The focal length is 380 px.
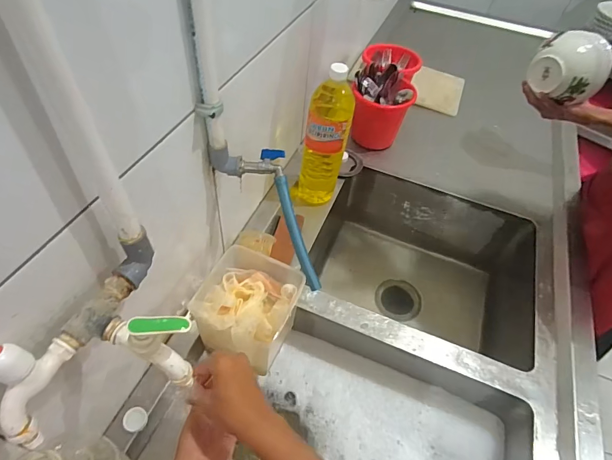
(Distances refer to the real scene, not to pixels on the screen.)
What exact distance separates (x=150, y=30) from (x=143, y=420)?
522 millimetres

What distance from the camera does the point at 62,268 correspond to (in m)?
0.361

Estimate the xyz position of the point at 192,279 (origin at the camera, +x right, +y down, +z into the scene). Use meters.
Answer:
(-0.196, 0.086, 0.652)

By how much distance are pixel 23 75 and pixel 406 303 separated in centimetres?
93.3

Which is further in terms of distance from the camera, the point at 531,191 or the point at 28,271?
the point at 531,191

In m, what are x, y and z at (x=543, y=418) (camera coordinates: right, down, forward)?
(0.394, 0.312, 0.639)

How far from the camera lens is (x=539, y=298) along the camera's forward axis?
30.99 inches

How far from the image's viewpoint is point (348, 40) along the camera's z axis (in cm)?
115.2

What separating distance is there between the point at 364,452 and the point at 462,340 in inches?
16.53

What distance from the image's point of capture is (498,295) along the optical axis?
981 mm

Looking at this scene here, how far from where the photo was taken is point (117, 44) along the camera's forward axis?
346 millimetres

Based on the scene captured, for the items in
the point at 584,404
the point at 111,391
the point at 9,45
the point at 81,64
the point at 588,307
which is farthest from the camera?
the point at 588,307

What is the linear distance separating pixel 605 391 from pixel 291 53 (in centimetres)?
179.7

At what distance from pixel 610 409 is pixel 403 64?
1.562 m

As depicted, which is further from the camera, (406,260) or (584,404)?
(406,260)

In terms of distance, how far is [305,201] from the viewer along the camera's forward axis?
2.948ft

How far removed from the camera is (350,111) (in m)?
0.716

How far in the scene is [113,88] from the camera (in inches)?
13.95

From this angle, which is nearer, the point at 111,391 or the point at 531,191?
the point at 111,391

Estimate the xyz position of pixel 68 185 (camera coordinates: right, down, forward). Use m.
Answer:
(-0.214, -0.040, 0.337)

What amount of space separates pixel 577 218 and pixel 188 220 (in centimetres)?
83.8

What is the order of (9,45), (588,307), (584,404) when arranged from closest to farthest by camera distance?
1. (9,45)
2. (584,404)
3. (588,307)

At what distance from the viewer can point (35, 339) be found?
0.354 meters
